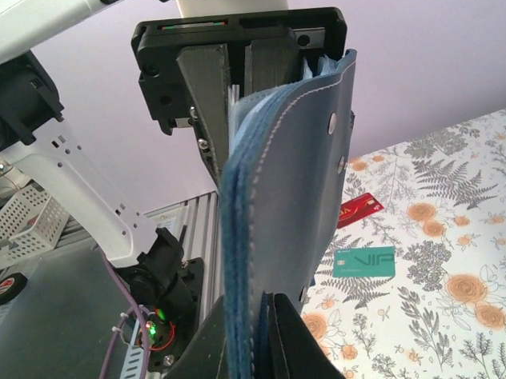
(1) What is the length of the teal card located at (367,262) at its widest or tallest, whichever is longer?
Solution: 3.3 inches
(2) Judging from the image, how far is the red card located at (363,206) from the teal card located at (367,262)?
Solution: 4.8 inches
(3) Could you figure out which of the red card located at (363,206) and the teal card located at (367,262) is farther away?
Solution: the red card
